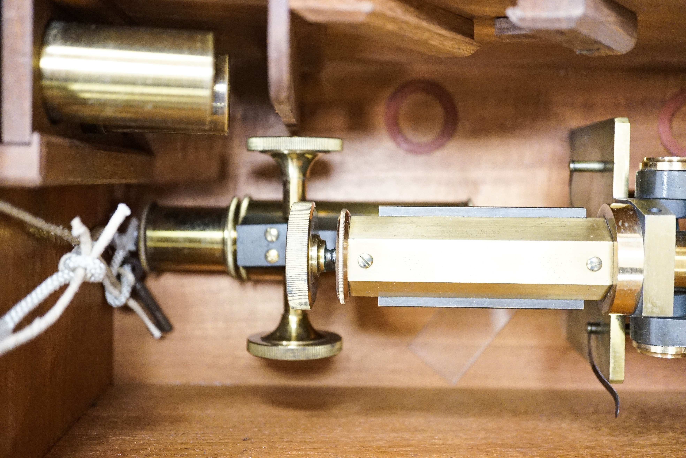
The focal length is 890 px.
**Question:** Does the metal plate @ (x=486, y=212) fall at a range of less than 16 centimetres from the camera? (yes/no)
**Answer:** No

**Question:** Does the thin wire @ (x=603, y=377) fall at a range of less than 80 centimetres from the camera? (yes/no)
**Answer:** Yes

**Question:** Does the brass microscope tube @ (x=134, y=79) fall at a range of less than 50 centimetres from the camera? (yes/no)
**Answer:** Yes

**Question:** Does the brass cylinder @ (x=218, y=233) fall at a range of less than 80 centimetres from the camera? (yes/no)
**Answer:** Yes

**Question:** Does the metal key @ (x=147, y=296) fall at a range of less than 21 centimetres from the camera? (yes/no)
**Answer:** No

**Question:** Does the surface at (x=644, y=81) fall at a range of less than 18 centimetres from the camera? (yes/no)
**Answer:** No

